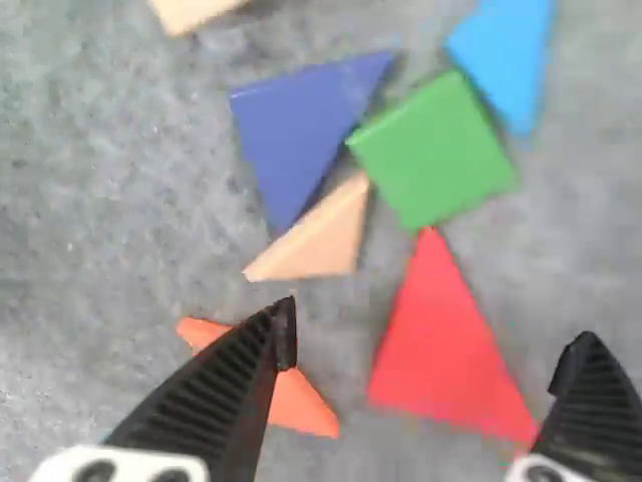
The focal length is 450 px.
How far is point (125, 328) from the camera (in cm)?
18.1
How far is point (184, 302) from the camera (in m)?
0.174
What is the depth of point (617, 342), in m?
0.166
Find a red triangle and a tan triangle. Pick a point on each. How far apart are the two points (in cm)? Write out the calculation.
Red triangle: at (441, 350), depth ~ 16.6 cm
Tan triangle: at (315, 242), depth ~ 14.9 cm
Offset in the image plane ~ 6.1 cm
Depth offset = 16.6 - 14.9 = 1.7 cm
Distance = sqrt(offset in the image plane**2 + depth offset**2) = sqrt(6.1**2 + 1.7**2) = 6.3 cm
